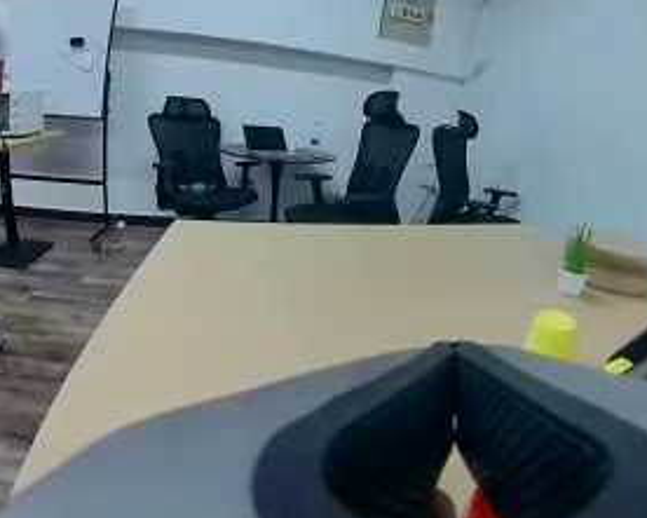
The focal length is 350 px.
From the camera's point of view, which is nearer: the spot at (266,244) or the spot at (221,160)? the spot at (266,244)
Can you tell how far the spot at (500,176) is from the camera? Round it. approximately 2.3 m
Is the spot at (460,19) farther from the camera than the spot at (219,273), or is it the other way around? the spot at (460,19)
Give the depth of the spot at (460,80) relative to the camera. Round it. approximately 2.6 m
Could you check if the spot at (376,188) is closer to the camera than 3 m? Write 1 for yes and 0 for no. 1
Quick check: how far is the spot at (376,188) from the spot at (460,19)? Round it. approximately 1.8 m
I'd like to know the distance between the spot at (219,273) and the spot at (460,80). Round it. approximately 2.8 m
